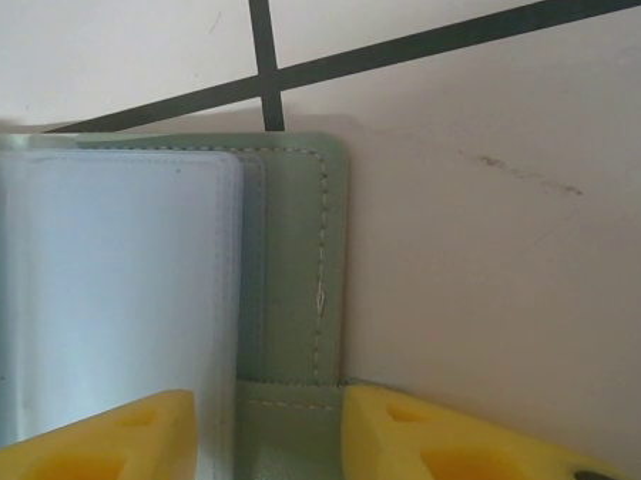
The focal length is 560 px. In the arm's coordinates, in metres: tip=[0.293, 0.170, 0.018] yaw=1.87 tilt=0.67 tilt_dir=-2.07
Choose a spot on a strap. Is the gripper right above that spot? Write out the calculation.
Strap: pixel (289, 455)
Spot straight below the gripper: (281, 412)
Offset right in the picture ~ 0.001 m
Offset up in the picture ~ -0.008 m
Picture right, in the arm's axes = (cos(yaw), sin(yaw)) = (cos(1.87), sin(1.87)) = (-0.295, 0.956)
Picture up, in the arm's axes = (-sin(yaw), cos(yaw)) = (-0.956, -0.295)
Move = offset right * picture right + offset up * picture up = 0.001 * (-0.295, 0.956) + (-0.008) * (-0.956, -0.295) = (0.007, 0.003) m
Target = tip + move = (0.293, 0.170) + (0.007, 0.003) = (0.300, 0.173) m
Length of the move = sqrt(0.007**2 + 0.003**2) = 0.008 m
Lined up (within 0.02 m)? 0.008 < 0.02, so yes
